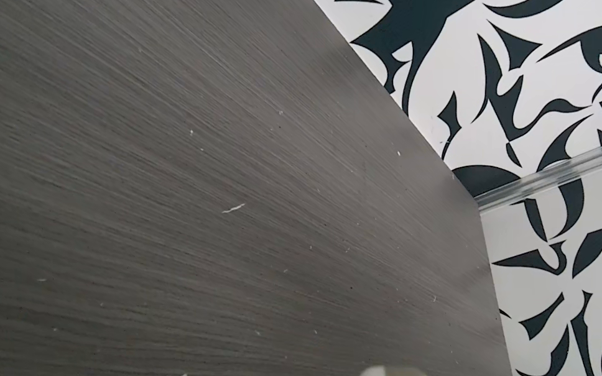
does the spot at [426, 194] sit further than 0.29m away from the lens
yes
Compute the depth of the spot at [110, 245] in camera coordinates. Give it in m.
Its depth is about 0.253m.
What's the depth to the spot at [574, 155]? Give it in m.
About 0.832m.
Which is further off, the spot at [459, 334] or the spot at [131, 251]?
Looks like the spot at [459, 334].
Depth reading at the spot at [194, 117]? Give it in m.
The spot at [194, 117] sits about 0.333m away.
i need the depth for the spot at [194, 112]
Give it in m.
Depth: 0.334m.
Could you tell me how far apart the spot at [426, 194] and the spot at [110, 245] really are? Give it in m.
About 0.515m, straight-line.
